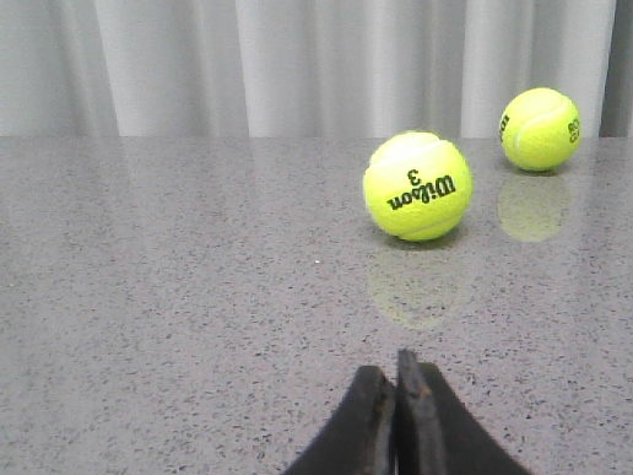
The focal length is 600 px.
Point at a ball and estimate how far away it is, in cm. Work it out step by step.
Position in the image: (418, 187)
Edges: (392, 235), (440, 138)
Apparent size = √((440 - 392)² + (235 - 138)²) = 108 px
Real size ≈ 6.5 cm
Distance from the camera = focal length · real size / apparent size = 600 · 6.5 / 108 = 36.1 cm
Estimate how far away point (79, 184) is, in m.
0.497
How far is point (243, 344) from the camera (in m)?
0.277
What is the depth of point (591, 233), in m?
0.391
